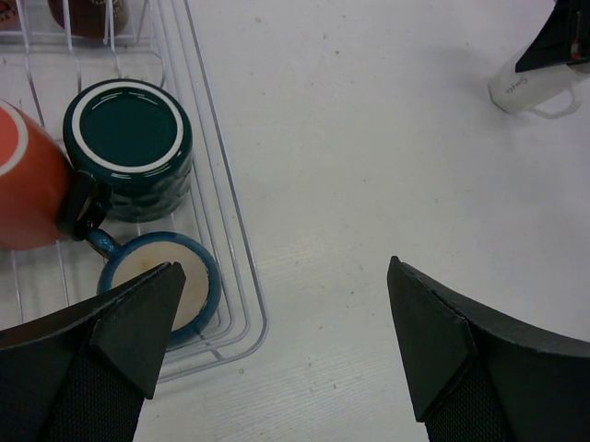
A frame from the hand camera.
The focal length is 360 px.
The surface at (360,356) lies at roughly 35 cm from the camera.
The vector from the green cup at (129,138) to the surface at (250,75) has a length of 22 cm.
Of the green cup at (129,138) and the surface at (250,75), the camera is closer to the green cup at (129,138).
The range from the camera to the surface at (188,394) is 30 cm.
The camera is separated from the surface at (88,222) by 25 cm.
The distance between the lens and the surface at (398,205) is 42 cm.
